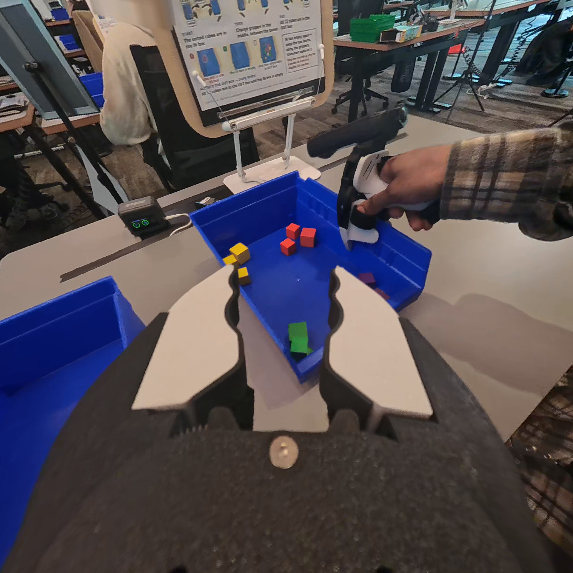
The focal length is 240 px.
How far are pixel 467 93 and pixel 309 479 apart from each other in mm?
4443

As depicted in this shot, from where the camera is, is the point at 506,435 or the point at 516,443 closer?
the point at 506,435

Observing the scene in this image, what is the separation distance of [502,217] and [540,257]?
0.254 meters

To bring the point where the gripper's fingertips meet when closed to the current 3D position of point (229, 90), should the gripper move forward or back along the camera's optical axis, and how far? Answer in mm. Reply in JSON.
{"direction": "forward", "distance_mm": 291}

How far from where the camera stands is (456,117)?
8.593ft

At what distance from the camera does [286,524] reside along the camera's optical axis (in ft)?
0.133

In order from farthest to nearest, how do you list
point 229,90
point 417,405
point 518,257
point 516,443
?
point 229,90 → point 518,257 → point 516,443 → point 417,405

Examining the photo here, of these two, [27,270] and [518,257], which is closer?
[518,257]

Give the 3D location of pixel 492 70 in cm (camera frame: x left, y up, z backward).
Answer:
(-259.7, 271.3, -302.5)

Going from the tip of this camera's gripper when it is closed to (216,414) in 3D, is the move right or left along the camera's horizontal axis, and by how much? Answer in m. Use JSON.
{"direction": "left", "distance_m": 0.016}

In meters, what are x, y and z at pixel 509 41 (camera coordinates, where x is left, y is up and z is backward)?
(-2.627, 2.894, -2.835)

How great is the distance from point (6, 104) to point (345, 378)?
1.991 meters

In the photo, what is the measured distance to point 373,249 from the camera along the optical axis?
358mm

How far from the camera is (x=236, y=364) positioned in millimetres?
72

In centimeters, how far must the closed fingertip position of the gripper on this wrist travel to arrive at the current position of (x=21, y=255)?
68.0

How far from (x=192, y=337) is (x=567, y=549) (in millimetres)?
376

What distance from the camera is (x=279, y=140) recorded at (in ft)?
8.656

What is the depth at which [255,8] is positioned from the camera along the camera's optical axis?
1.300 feet

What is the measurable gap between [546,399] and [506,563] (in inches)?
15.04

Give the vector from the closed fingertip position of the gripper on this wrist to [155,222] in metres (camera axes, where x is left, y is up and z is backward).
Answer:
(0.281, 0.128, -0.372)

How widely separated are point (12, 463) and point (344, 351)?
1.378 ft

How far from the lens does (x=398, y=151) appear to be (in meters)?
0.674

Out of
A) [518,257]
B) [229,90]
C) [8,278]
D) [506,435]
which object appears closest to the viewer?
[506,435]

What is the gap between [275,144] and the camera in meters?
2.588

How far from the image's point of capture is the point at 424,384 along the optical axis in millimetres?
68

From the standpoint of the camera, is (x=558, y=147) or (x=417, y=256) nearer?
(x=558, y=147)

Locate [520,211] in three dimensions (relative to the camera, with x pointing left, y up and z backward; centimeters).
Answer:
(-22.4, 7.2, -23.0)
